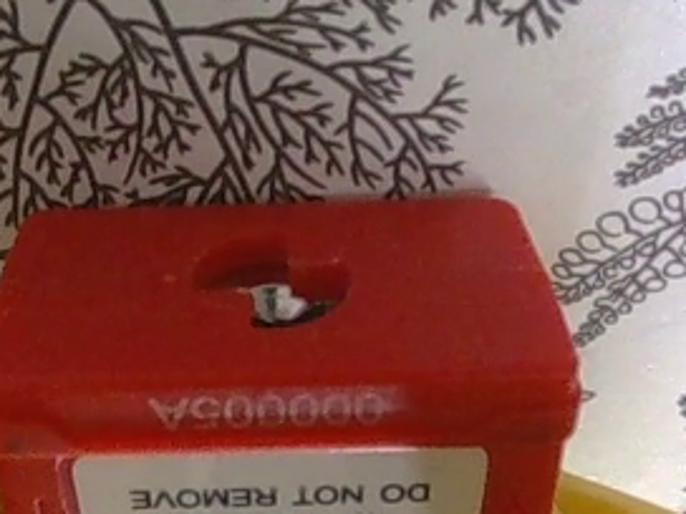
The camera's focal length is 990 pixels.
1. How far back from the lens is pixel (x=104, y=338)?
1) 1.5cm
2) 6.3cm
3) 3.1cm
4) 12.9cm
2
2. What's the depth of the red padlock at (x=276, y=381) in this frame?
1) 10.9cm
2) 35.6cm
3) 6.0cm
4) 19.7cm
3
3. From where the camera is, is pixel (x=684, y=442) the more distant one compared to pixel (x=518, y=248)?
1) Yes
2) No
1
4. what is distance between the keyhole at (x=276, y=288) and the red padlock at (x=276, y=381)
1.1cm
